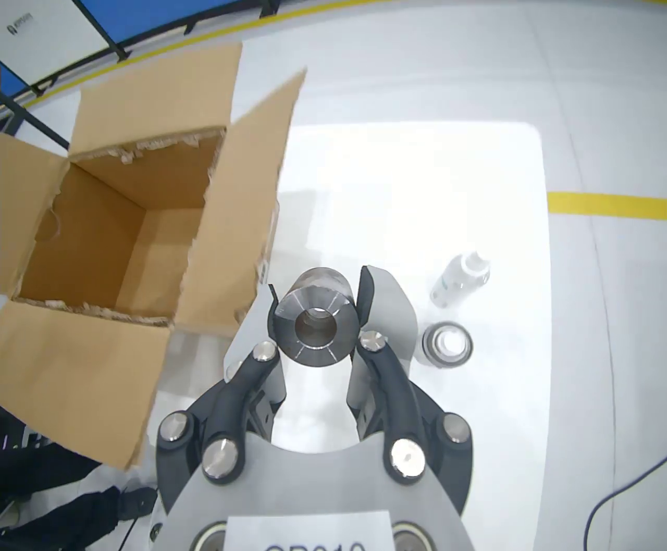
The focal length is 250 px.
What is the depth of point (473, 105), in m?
1.137
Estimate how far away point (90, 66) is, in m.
2.127
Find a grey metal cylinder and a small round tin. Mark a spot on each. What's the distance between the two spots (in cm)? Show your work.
Grey metal cylinder: at (317, 326), depth: about 10.4 cm
Small round tin: at (446, 345), depth: about 22.4 cm
Gap in the image plane: about 11.8 cm
Depth gap = 22.4 - 10.4 = 12.0 cm
Distance = sqrt(gap in the image plane^2 + depth gap^2) = sqrt(11.8^2 + 12.0^2) = 16.8 cm
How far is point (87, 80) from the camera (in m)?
2.025
